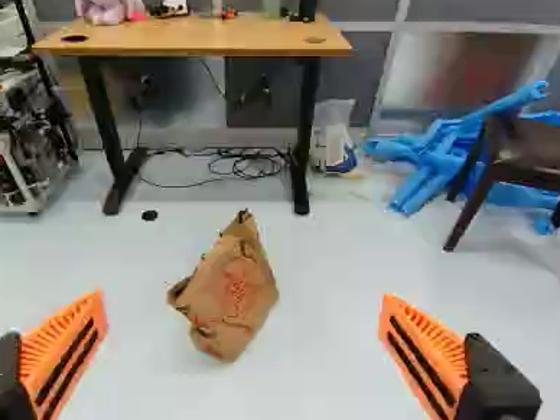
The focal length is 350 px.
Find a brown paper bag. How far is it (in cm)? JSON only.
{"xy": [228, 295], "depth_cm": 102.7}
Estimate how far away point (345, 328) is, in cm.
115.4
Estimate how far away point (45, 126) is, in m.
1.563
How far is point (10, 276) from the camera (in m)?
1.293
